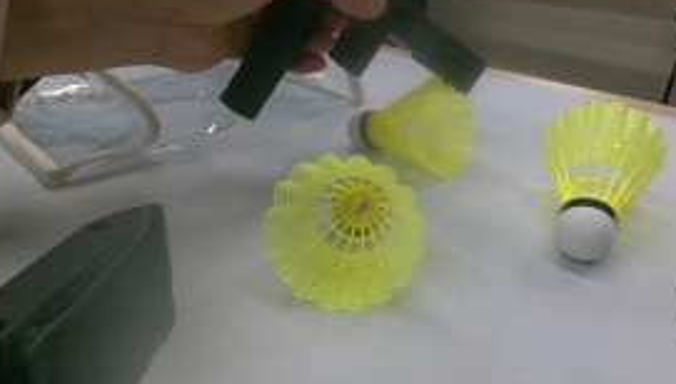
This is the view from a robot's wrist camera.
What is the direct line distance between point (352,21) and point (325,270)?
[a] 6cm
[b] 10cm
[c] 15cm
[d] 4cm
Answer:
c
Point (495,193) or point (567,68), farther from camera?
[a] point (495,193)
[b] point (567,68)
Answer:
b
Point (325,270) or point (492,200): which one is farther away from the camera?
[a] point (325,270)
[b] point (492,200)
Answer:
b
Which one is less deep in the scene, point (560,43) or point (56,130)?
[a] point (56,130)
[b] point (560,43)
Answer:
a
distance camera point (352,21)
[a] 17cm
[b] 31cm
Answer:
b
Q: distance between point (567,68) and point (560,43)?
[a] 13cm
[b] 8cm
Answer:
b
